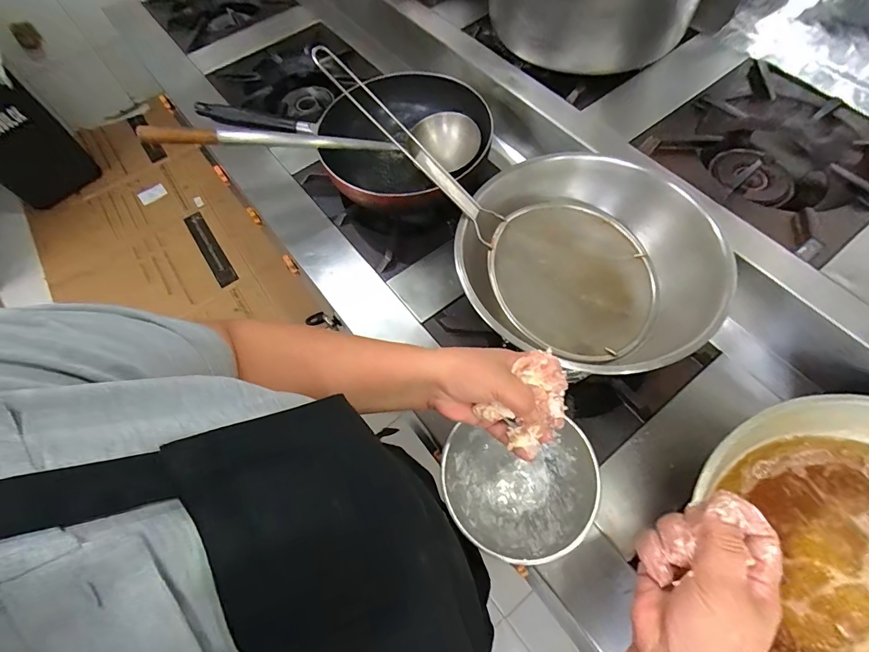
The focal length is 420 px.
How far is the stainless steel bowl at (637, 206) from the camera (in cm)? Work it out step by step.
Opposite edges: (454, 263), (736, 263)
Real size ~ 36.8 cm
Size in the image = 736 - 454 = 282 px
Depth = focal length * real size / size in the image = 420 * 36.8 / 282 = 54.8 cm
